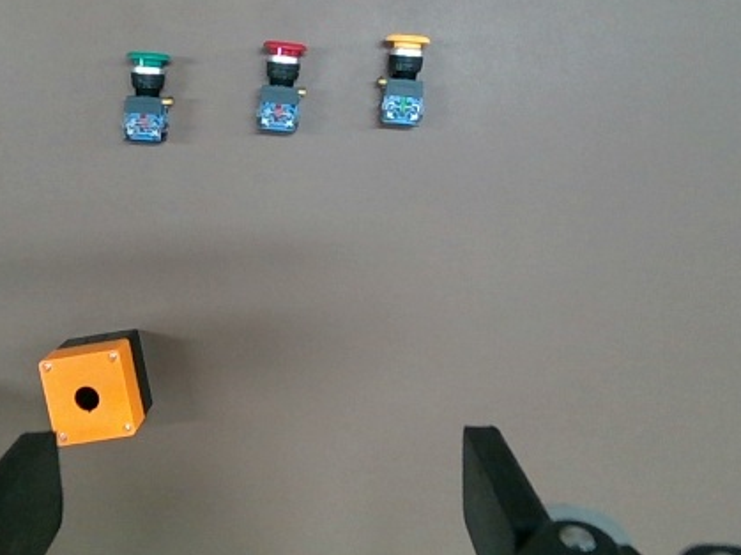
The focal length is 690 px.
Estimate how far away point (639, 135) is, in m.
0.614
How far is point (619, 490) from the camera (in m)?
0.649
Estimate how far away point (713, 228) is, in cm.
62.1
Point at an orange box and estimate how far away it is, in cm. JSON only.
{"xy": [96, 382], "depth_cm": 58.8}
